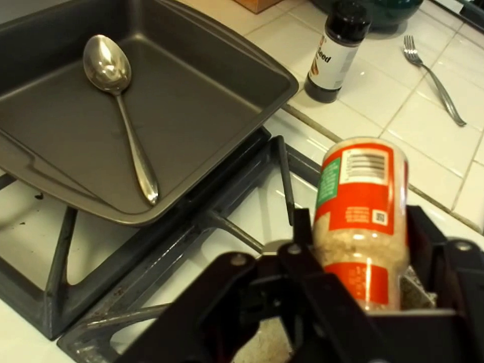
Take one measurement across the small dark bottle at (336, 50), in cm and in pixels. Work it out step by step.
True span ≈ 4.1 cm
Endpoints: (319, 44), (354, 57)
Span in the image = √((354 − 319)² + (57 − 44)²) = 37 px
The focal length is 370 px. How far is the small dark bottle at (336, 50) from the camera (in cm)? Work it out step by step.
Distance from the camera = focal length × true span / span in the image = 370 × 4.1 / 37 = 41.0 cm
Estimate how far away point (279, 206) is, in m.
0.40
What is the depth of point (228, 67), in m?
0.38
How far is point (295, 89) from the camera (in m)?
0.35
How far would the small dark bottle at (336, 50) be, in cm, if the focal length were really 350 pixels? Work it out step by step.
Distance from the camera = focal length × true span / span in the image = 350 × 4.1 / 37 = 38.8 cm
